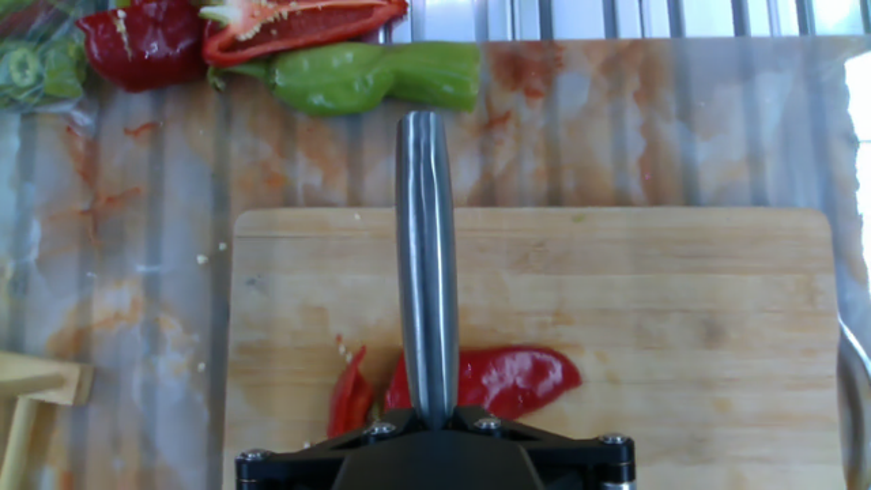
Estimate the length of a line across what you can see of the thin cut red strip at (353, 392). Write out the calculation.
Actual size ≈ 2.2 cm
Edge pixels: (333, 390), (374, 395)
Apparent size = sqrt((374 - 333)^2 + (395 - 390)^2) = 41 px
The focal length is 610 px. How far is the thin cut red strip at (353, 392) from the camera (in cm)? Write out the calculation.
Depth = focal length * actual size / apparent size = 610 * 2.2 / 41 = 32.7 cm
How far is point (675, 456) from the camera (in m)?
0.333
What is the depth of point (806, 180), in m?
0.367
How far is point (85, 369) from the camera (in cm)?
35.2
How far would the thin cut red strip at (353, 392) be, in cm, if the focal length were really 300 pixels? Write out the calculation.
Depth = focal length * actual size / apparent size = 300 * 2.2 / 41 = 16.1 cm
